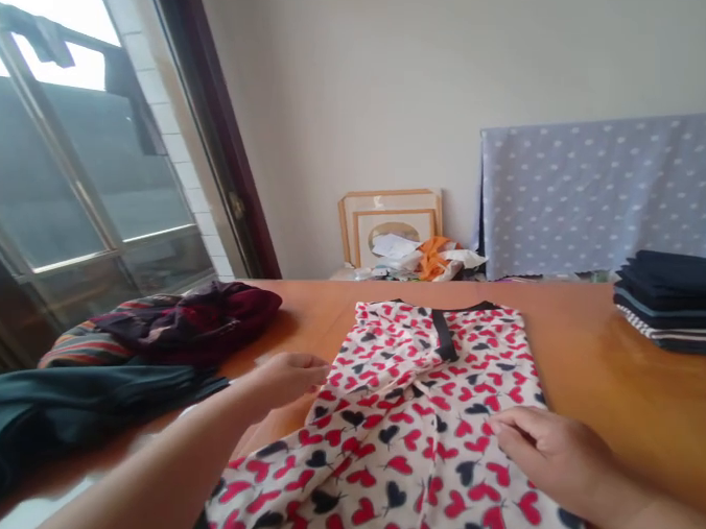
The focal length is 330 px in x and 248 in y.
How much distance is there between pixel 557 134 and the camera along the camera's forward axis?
1064 mm

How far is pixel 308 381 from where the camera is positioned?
40.0cm

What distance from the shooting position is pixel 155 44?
1149mm

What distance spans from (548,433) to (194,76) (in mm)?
1548

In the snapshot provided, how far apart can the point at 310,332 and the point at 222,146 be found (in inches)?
43.24

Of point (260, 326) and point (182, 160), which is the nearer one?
point (260, 326)

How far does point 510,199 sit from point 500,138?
0.282m

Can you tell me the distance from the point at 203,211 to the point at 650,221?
1796 mm

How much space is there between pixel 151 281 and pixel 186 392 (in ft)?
5.014

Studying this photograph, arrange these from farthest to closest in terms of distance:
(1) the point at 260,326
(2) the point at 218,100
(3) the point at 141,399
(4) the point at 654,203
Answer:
(2) the point at 218,100 → (4) the point at 654,203 → (1) the point at 260,326 → (3) the point at 141,399

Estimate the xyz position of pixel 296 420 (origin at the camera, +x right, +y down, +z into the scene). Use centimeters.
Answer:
(-7.0, 26.6, 43.2)

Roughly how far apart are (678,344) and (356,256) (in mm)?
1330

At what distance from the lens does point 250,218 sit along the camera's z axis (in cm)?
148.4

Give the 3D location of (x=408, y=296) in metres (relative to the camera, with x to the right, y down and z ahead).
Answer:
(0.133, 0.100, 0.780)

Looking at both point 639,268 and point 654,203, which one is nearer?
point 639,268

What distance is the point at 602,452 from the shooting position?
0.257 metres

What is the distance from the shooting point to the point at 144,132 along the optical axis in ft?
7.537

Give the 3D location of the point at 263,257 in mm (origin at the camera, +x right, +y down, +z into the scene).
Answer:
(-407, -42, 1603)

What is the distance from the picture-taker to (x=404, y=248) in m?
1.464

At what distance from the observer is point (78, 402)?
43.7cm

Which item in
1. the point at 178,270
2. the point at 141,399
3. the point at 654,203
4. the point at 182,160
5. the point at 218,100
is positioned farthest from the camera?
the point at 178,270

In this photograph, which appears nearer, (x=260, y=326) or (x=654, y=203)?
(x=260, y=326)

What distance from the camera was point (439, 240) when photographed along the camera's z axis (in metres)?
1.399
